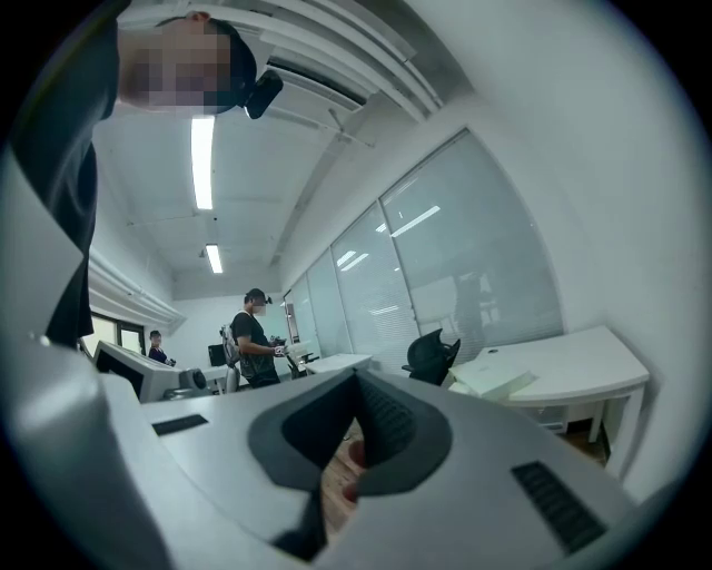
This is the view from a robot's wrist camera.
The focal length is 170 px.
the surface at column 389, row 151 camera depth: 1496 millimetres
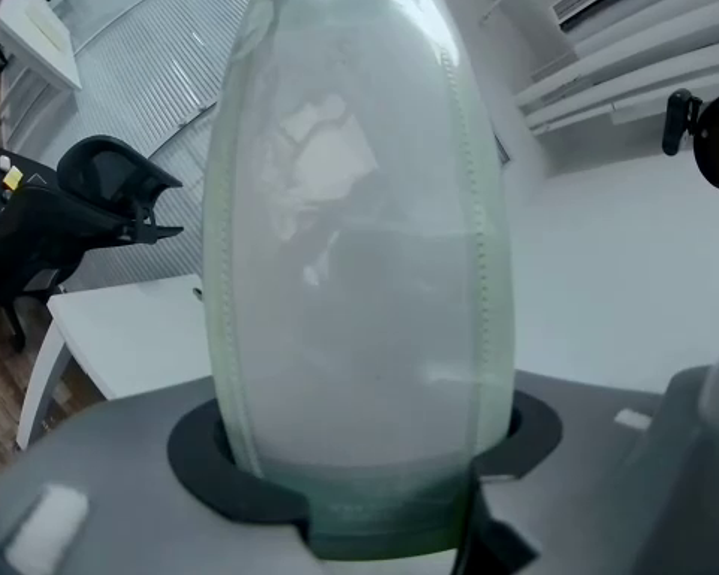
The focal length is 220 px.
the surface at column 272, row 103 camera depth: 60 millimetres
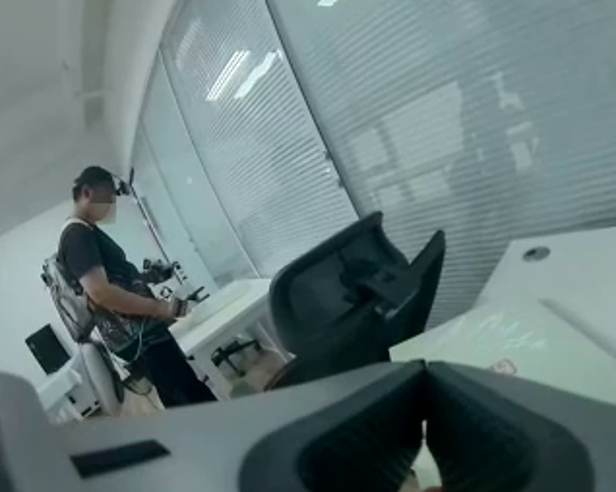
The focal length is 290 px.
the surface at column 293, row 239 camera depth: 1438 millimetres
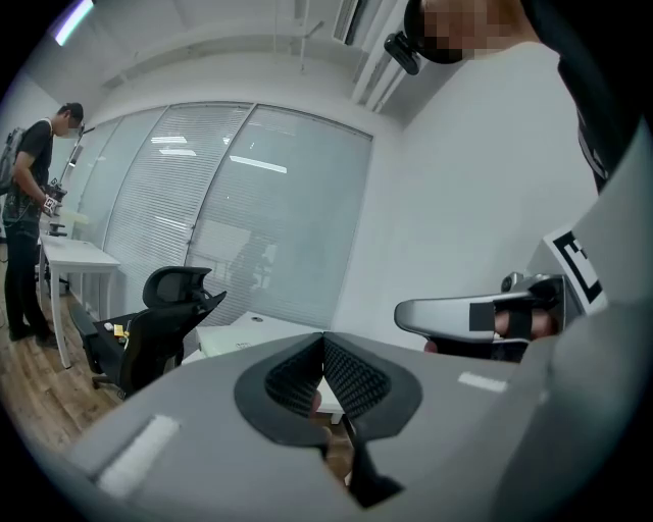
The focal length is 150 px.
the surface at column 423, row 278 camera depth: 734 millimetres
